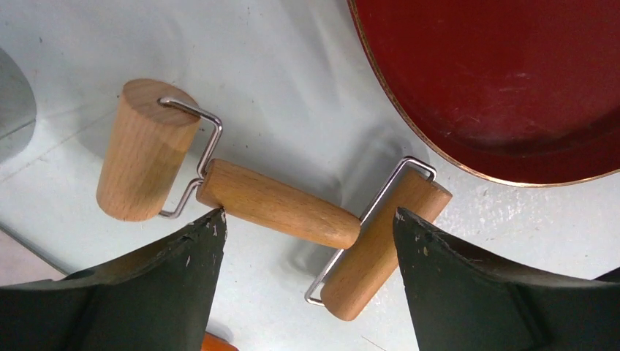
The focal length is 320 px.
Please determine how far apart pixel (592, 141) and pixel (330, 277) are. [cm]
19.8 centimetres
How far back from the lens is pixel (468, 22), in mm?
163 millimetres
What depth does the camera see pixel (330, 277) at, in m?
0.210 metres
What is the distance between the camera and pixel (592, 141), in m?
0.209 metres
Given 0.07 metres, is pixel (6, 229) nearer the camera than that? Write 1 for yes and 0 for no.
0
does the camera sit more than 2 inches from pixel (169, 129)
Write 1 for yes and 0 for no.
1
